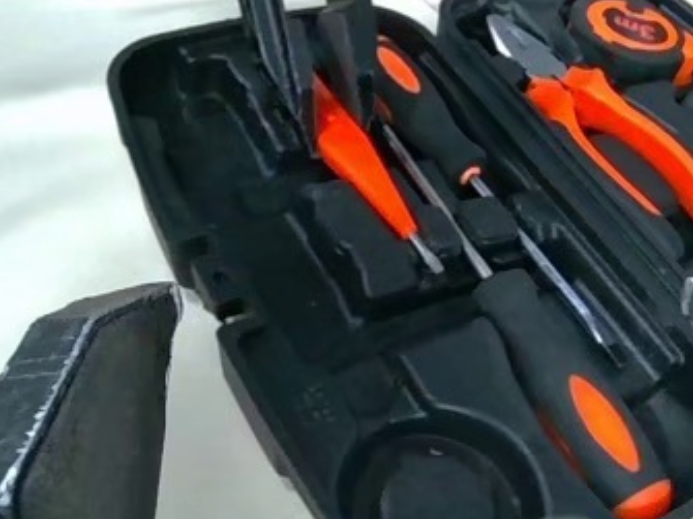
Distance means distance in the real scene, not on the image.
Operator: How far do you reckon the spot at pixel (464, 439) is from the spot at pixel (460, 336)?
Robot: about 1.3 inches
Operator: How far do you reckon the spot at pixel (520, 404) is from the spot at pixel (5, 71)?
Robot: about 9.3 inches
Operator: How far do you reckon the spot at pixel (255, 75) is from the spot at pixel (259, 462)?
Robot: about 5.8 inches
Operator: Tell me the distance from the viewpoint to the spot at pixel (259, 462).
Robot: about 9.1 inches
